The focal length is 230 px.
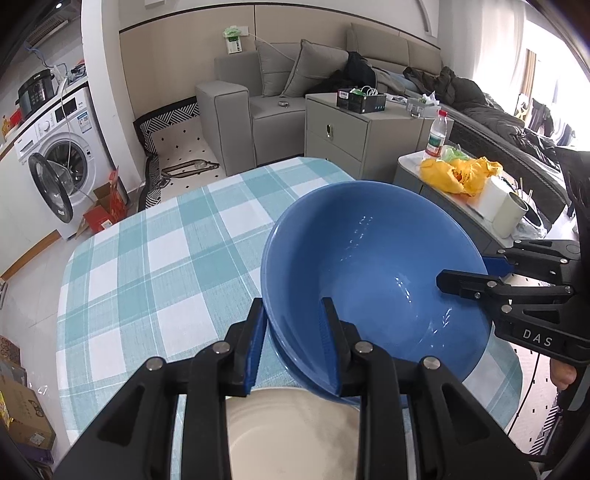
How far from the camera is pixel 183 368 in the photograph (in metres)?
0.07

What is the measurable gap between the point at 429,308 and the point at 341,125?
2.737 feet

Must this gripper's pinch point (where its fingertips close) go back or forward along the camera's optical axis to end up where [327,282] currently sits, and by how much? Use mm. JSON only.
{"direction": "forward", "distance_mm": 55}

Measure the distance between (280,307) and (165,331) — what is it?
0.739ft

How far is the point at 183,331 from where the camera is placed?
0.26 metres

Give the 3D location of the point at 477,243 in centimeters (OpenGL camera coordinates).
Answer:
(59.3, 0.8, -54.9)

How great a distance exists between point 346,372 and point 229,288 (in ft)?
0.84

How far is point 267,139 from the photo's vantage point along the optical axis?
1180 millimetres

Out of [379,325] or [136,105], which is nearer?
[379,325]

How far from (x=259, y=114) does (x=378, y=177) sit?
72.0cm

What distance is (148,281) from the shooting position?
0.996ft

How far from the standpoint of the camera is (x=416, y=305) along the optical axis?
17.2 cm

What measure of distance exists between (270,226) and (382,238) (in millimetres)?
223

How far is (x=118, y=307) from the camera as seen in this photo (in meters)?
0.27

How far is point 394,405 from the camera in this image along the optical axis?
0.05 metres

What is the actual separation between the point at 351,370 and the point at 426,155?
0.92 meters

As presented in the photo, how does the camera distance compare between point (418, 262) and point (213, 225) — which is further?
point (213, 225)

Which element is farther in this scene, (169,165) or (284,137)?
(169,165)

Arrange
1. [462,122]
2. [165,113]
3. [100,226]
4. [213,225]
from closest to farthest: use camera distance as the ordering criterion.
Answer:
[213,225] < [100,226] < [462,122] < [165,113]

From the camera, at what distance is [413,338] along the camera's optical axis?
0.510 feet

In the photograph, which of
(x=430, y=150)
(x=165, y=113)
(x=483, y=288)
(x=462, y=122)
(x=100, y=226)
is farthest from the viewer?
(x=165, y=113)

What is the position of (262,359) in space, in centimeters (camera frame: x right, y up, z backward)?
(-3.6, -13.2, -23.7)

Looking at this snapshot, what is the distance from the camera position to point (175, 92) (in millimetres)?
1260

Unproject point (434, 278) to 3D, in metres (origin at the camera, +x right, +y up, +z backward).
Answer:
(0.123, -0.029, -0.169)

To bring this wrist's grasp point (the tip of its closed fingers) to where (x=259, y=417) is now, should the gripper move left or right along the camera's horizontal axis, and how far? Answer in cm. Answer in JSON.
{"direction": "left", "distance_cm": 3.4}

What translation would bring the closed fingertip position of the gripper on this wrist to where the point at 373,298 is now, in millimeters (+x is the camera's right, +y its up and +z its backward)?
(70, -12, -54)

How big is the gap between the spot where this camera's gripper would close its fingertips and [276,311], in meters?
0.02
